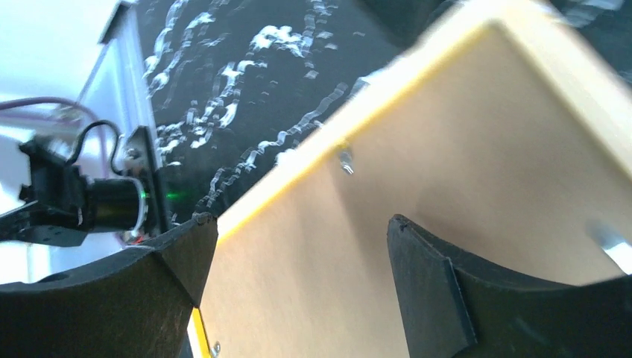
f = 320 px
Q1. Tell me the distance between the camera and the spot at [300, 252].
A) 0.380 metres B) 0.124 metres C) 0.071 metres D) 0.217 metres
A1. D

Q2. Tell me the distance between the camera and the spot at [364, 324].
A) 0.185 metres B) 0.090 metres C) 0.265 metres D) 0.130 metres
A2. A

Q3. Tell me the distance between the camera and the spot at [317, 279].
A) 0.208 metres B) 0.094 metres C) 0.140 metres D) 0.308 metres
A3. A

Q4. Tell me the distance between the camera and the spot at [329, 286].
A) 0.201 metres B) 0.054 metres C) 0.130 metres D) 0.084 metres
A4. A

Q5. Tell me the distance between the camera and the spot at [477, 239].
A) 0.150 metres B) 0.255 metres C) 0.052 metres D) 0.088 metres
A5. A

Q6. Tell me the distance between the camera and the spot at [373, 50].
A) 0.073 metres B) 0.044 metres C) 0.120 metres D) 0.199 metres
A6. D

